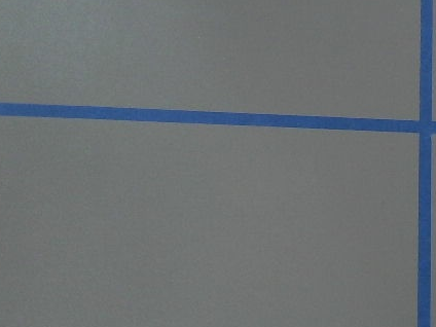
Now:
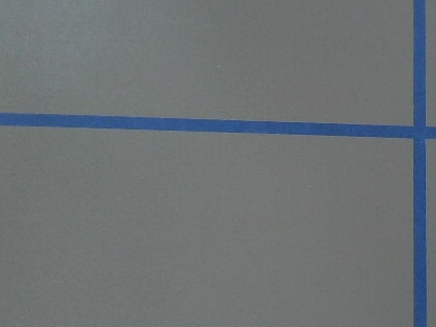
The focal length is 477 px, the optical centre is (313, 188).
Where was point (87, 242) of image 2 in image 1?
[90, 234]
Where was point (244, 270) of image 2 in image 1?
[247, 265]
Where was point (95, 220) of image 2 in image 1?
[97, 212]
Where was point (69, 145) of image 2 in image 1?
[71, 137]
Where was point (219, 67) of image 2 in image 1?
[224, 59]
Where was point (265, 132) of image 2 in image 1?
[270, 125]
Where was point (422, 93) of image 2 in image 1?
[428, 87]
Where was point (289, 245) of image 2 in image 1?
[293, 239]
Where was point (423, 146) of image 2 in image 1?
[429, 141]
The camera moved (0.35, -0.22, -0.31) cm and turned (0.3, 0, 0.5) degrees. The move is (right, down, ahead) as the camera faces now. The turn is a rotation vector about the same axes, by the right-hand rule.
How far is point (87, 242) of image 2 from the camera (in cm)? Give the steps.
Same point in image 1: (90, 234)
Lens distortion: small
Corrected for the turn = (90, 234) rotated by (-0.3, 0, -0.5) degrees = (90, 238)
Parallax in y = 238 - 242 = -4 px, too small to triangulate
Depth by eye ≈ 35.4 cm
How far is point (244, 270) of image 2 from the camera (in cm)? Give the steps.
Same point in image 1: (247, 265)
Lens distortion: small
Corrected for the turn = (247, 265) rotated by (-0.3, 0, -0.5) degrees = (248, 268)
Parallax in x = 248 - 244 = 4 px, too small to triangulate
Depth by eye ≈ 35.9 cm
